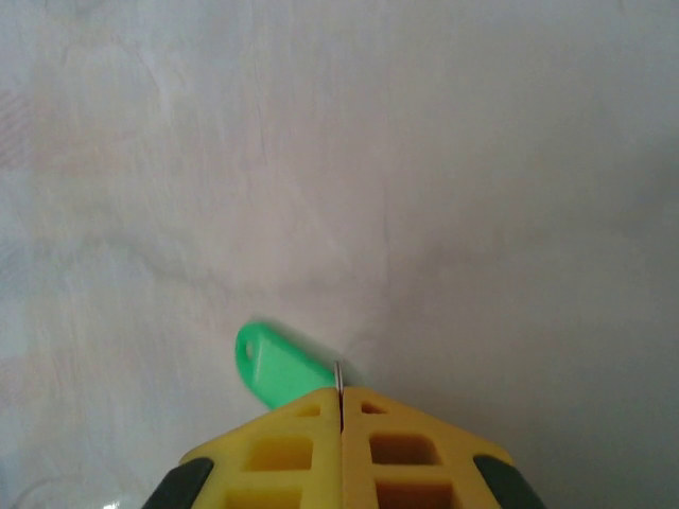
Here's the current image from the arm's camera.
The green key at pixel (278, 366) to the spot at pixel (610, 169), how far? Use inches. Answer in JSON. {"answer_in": 3.6}
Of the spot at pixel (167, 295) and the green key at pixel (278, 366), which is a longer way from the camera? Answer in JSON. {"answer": "spot at pixel (167, 295)"}
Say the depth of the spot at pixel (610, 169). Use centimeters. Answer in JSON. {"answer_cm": 6.7}
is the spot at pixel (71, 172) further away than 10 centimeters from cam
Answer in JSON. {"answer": true}
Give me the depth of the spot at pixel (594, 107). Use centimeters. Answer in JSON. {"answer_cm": 6.7}
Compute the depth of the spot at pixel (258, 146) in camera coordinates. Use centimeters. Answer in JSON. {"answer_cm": 12.1}
